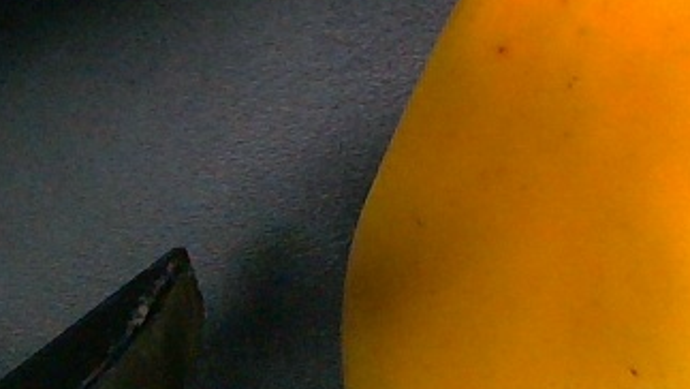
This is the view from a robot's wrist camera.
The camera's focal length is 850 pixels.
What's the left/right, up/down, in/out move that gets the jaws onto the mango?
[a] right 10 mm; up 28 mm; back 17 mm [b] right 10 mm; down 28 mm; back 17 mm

[a]

